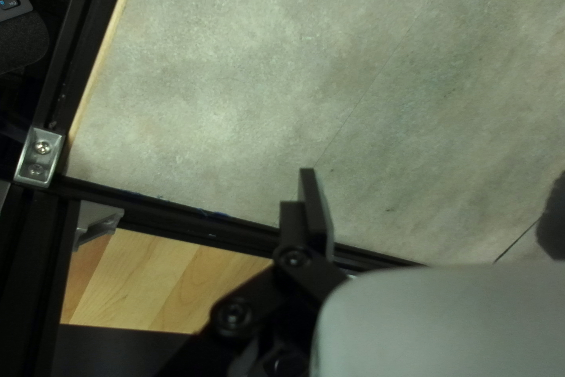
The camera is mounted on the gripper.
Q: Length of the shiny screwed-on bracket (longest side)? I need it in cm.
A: around 3.4 cm
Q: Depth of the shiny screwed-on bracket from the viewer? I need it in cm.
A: around 24.9 cm
